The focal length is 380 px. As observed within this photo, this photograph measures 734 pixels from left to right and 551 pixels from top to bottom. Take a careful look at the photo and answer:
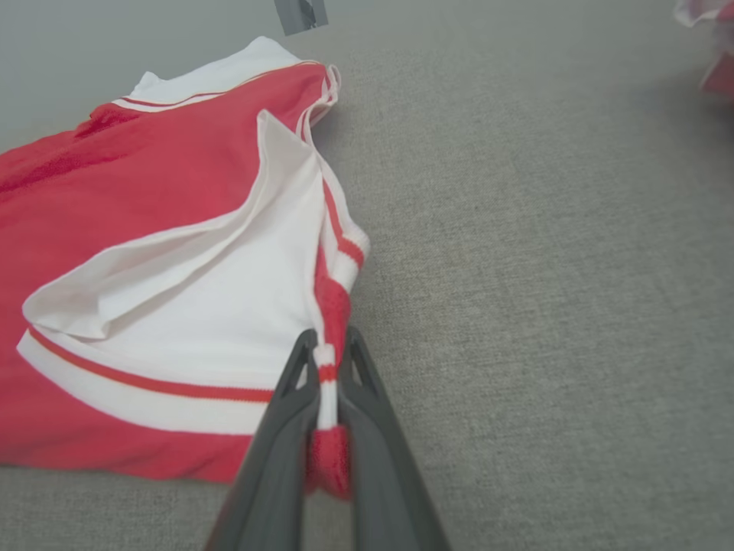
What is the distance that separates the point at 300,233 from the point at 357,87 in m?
0.14

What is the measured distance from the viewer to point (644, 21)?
23.2 centimetres

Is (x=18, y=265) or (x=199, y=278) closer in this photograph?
(x=199, y=278)

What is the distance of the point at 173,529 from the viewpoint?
4.16 inches

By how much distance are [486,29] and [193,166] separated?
0.20 meters

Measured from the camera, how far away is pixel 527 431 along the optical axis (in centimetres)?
11.0

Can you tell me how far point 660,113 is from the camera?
0.578 feet

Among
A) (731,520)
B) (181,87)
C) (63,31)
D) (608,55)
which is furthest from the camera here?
(63,31)

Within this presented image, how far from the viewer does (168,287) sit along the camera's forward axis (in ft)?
0.45

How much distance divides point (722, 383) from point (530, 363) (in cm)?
5.0

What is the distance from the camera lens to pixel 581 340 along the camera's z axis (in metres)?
0.12

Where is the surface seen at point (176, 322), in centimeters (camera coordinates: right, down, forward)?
(-7.0, 1.7, 13.1)

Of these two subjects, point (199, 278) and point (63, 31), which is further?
point (63, 31)

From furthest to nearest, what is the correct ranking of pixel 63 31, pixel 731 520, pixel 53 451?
pixel 63 31 → pixel 53 451 → pixel 731 520

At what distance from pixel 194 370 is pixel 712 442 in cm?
15.2

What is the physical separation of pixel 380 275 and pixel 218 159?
0.378ft

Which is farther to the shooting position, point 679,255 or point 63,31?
point 63,31

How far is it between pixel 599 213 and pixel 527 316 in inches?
2.02

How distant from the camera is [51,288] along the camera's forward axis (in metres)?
0.14

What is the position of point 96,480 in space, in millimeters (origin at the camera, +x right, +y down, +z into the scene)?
(-95, 72, 116)

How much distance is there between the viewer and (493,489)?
10.3cm

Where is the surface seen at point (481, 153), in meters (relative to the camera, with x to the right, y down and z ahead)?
(0.049, -0.053, 0.175)

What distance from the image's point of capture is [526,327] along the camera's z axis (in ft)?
0.41
